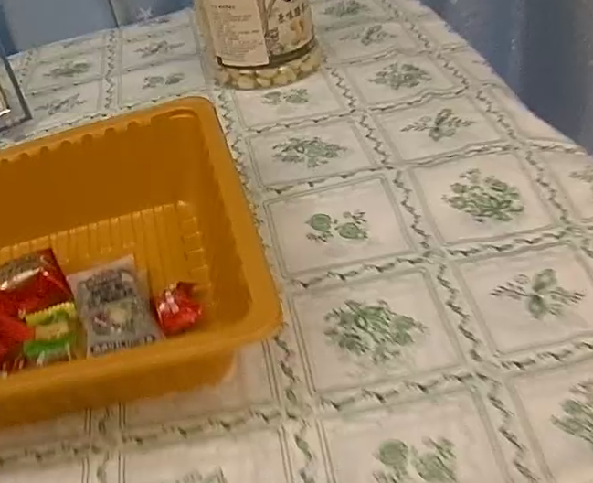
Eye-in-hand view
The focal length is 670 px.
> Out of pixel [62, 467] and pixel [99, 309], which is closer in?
Pixel [62, 467] is closest.
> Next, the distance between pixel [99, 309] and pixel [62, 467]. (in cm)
Just about 9.2 cm.
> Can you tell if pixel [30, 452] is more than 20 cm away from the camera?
Yes.
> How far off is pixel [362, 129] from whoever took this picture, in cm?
The camera is 51.3 cm from pixel [362, 129].
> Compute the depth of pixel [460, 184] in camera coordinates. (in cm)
Close to 44.8 cm.
